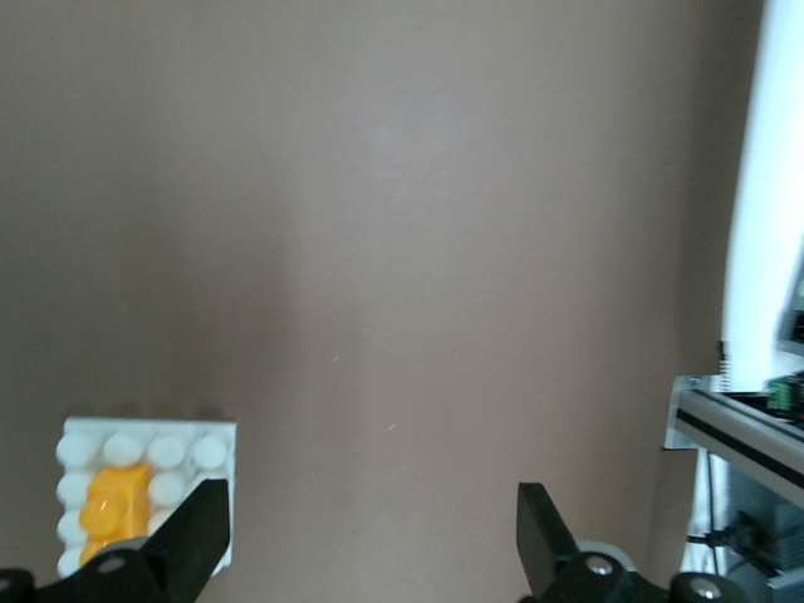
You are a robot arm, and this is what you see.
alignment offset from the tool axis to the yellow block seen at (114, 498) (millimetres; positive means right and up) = (-196, -89)
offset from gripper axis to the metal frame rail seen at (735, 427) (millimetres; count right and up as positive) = (+274, -54)
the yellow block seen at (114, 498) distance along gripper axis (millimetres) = 171
